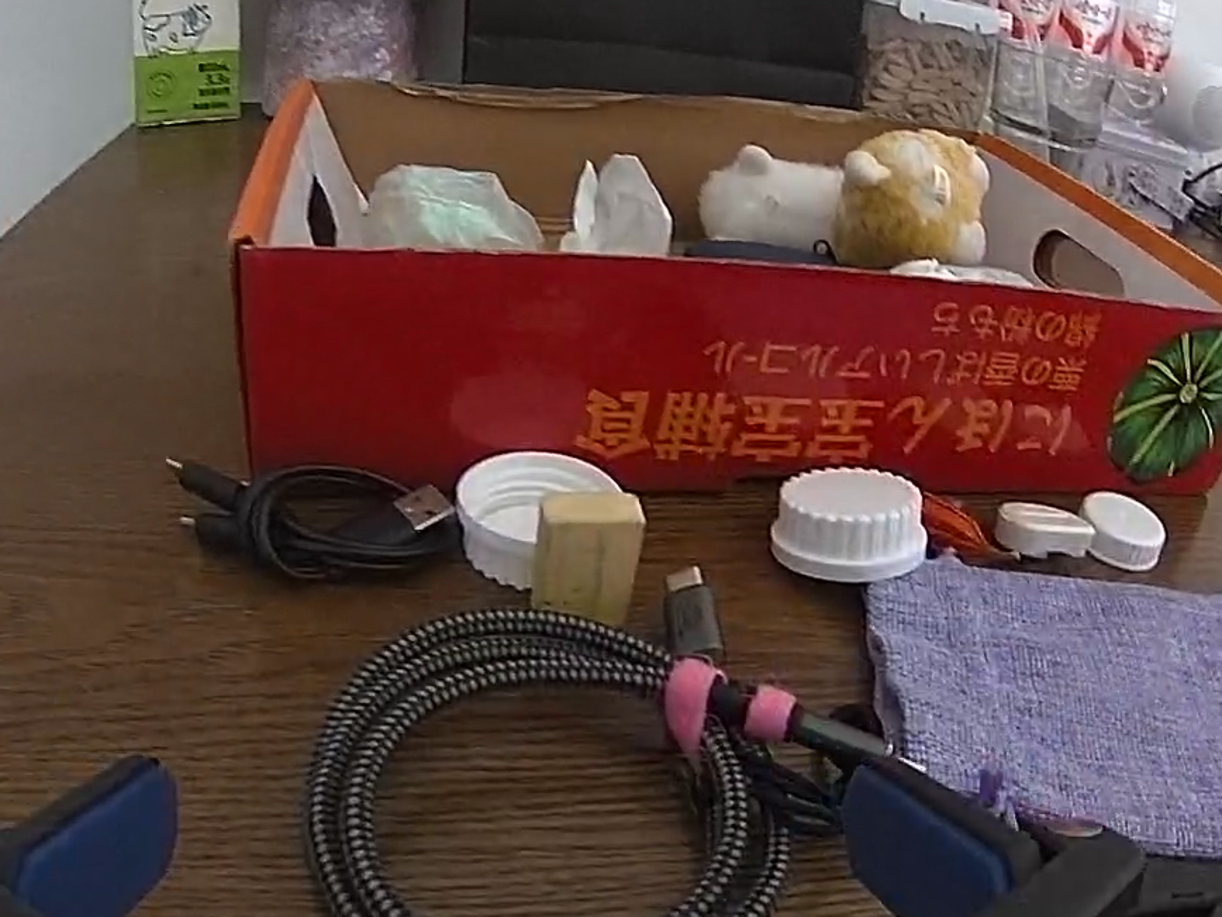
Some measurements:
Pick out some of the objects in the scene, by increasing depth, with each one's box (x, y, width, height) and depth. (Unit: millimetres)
small wooden block: [532, 493, 113, 134]; 232 mm
black USB cable: [168, 459, 291, 123]; 247 mm
white plastic bottle cap: [771, 469, 157, 114]; 250 mm
white plastic bottle cap: [455, 452, 167, 138]; 258 mm
white plastic bottle cap: [994, 501, 101, 58]; 267 mm
white plastic bottle cap: [1081, 492, 86, 80]; 275 mm
plush toy: [831, 130, 157, 139]; 351 mm
plush toy: [698, 145, 145, 106]; 419 mm

